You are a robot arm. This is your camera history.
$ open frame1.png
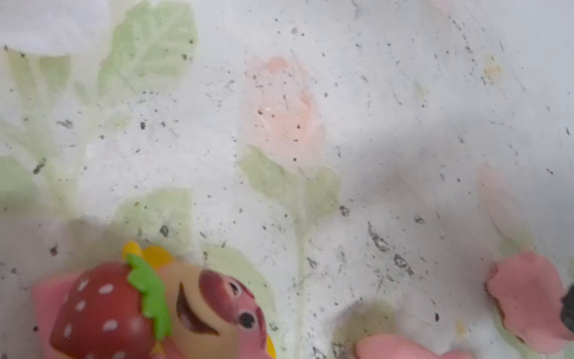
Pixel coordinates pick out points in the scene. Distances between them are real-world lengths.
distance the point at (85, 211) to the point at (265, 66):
9.7 cm.
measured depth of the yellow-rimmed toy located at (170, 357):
9.2 cm.
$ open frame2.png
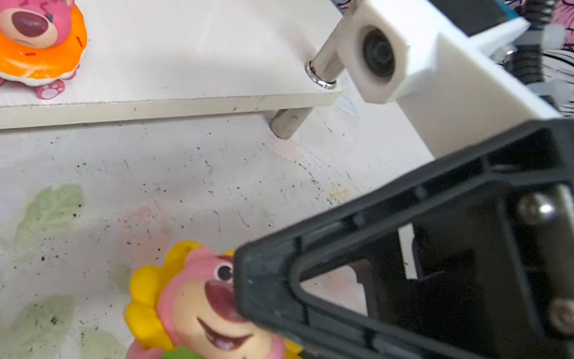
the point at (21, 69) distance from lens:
16.7 cm.
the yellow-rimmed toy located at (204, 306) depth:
11.1 cm.
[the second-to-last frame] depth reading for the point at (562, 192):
34.5 cm.
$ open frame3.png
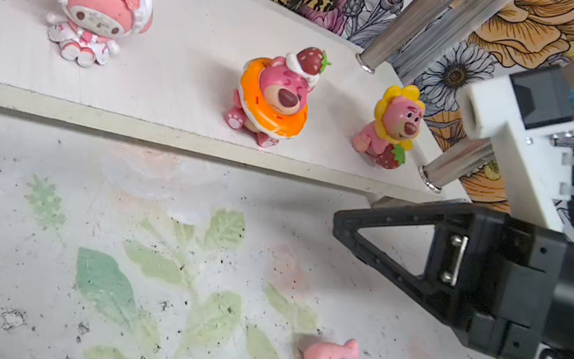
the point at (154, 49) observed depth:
28.5 cm.
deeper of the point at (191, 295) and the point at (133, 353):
The point at (191, 295).
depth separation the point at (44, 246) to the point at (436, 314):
5.4 cm.
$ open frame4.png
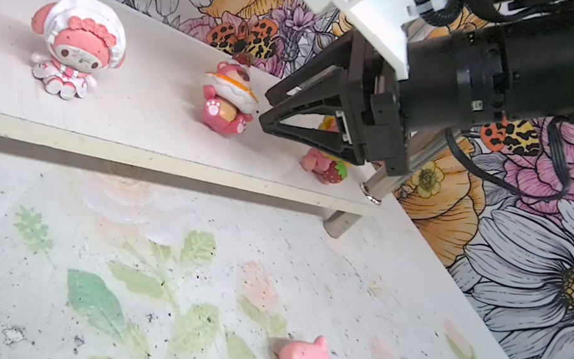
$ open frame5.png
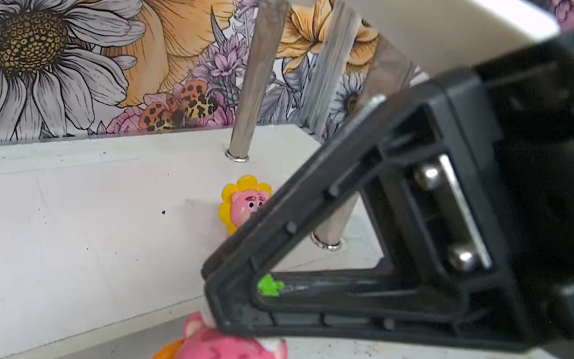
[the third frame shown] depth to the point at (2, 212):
21.6 cm.
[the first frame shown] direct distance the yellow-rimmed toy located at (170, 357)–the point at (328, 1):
18.3 cm.
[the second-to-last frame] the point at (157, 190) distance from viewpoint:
36.8 cm.
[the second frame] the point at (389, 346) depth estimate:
10.4 cm.
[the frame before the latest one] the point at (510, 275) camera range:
79.2 cm.
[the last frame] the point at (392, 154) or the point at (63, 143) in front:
The point at (392, 154).
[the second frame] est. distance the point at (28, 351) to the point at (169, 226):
11.4 cm.
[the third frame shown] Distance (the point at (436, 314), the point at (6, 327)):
23.8 cm.
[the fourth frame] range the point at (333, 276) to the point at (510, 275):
42.0 cm.
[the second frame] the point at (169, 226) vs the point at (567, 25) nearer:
The point at (169, 226).
